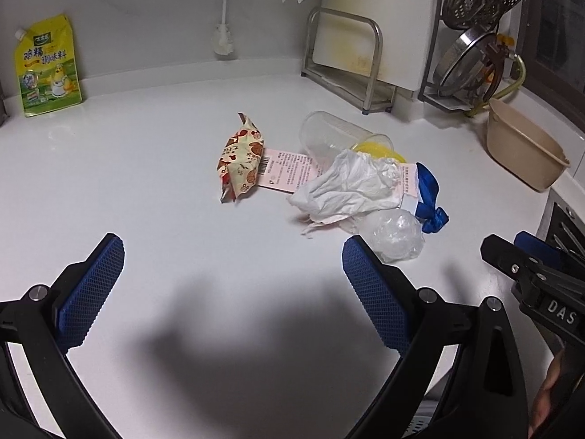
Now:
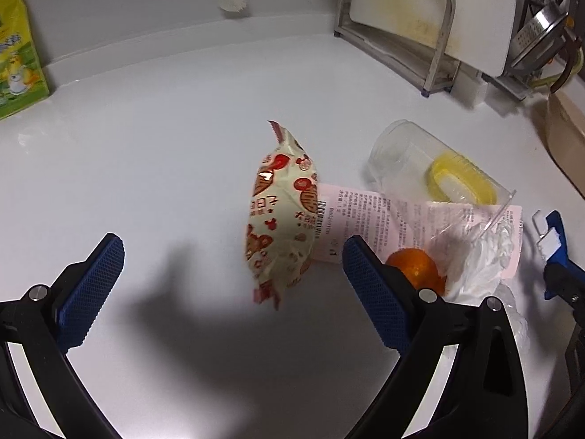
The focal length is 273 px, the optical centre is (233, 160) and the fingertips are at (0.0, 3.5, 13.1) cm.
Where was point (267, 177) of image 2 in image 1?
[234, 140]
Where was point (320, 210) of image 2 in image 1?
[266, 161]
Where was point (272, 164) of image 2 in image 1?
[238, 134]
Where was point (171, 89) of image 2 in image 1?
[176, 105]
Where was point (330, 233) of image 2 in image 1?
[270, 172]
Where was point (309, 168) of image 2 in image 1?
[259, 137]
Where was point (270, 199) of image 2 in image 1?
[234, 148]
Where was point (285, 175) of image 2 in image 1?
[244, 140]
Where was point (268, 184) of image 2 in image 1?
[234, 143]
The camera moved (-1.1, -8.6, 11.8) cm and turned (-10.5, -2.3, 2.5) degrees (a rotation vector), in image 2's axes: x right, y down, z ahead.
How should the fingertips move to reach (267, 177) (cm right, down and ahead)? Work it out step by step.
Match in image 1: (234, 140)
Lens distortion: small
Without the rotation = (234, 140) rotated by (10.5, 2.3, -2.5) degrees = (243, 88)
Disparity in y = 88 - 177 = -89 px
Pixels from centre = 88 - 160 = -72 px
Depth = (focal length × move down - pixels from centre × move ahead) / disparity = (273 × (-8.6) - (-72) × 11.8) / (-89) = (-2347.8 - (-849.6)) / (-89) = -1498.2 / (-89) = 16.8 cm
Right of the camera = (x - centre x) × depth / focal length = (267 - 233) × 16.8 / 273 = 2.1 cm
Down from the camera = (y - centre y) × depth / focal length = (177 - 160) × 16.8 / 273 = 1.0 cm
From the fingertips = (right, down, depth) - fingertips = (2.1, 1.0, 16.8) - (0.0, 3.5, 13.1) = (2.1, -2.5, 3.7) cm
Would closing now pinch that exact spot? no
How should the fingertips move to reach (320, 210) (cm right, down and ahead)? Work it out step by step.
Match in image 1: (266, 161)
Lens distortion: small
Without the rotation = (266, 161) rotated by (10.5, 2.3, -2.5) degrees = (277, 109)
Disparity in y = 109 - 210 = -101 px
Pixels from centre = 109 - 160 = -51 px
Depth = (focal length × move down - pixels from centre × move ahead) / disparity = (273 × (-8.6) - (-51) × 11.8) / (-101) = (-2347.8 - (-601.8)) / (-101) = -1746 / (-101) = 17.3 cm
Right of the camera ≈ 5.8 cm
Down from the camera ≈ 3.3 cm
From the fingertips = (right, down, depth) - fingertips = (5.8, 3.3, 17.3) - (0.0, 3.5, 13.1) = (5.8, -0.2, 4.2) cm
Would closing now pinch that exact spot? no
